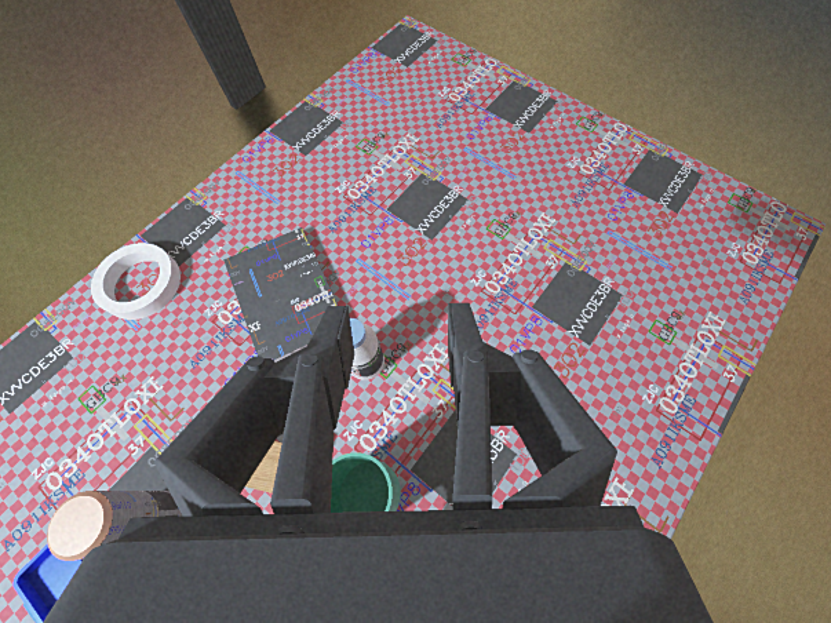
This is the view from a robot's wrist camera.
(1) For a student exercise: find the displacement, in the gripper frame, from the fingertips to the mug near (x=363, y=484). (Unit: centimeters)
Solution: left: 6.0, then down: 35.2, then forward: 18.1
(2) Gripper-to-can near (x=102, y=518) alignment offset, please. (Unit: centimeters)
Solution: left: 26.4, then down: 26.3
(3) Side of the bottle near (x=365, y=352) with respect to the end effector: left or right?
Solution: left
